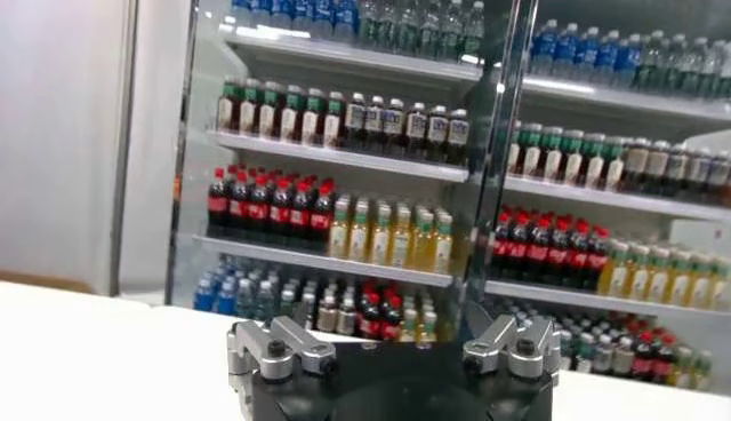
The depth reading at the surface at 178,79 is 1.8m.
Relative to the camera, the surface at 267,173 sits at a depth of 1.4m.
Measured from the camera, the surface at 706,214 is 1.3m away.
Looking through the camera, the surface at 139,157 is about 1.9m away.
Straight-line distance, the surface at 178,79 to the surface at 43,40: 0.6m.
